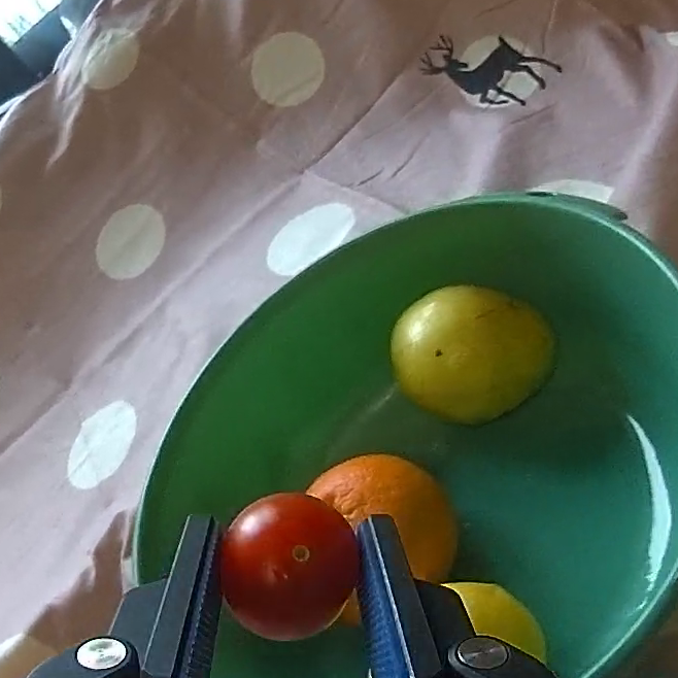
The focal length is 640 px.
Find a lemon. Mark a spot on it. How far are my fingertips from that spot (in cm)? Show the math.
Where the fingertips would meet: at (294, 546), depth ≈ 12.9 cm
Lemon: at (474, 350), depth ≈ 21.7 cm
Forward = object depth - fingertip depth = 21.7 - 12.9 = 8.8 cm
Right of the fingertips ≈ 6.4 cm
Down from the fingertips ≈ -4.3 cm
Distance = √(forward² + right² + down²) = √(8.8² + 6.4² + (-4.3)²) = 11.7 cm
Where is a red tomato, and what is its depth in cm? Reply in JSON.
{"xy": [291, 565], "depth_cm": 11.3}
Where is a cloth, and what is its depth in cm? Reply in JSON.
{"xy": [193, 123], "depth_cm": 50.6}
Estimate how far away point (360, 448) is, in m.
0.27
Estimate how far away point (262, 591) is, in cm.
11.2
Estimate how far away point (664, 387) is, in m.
0.18
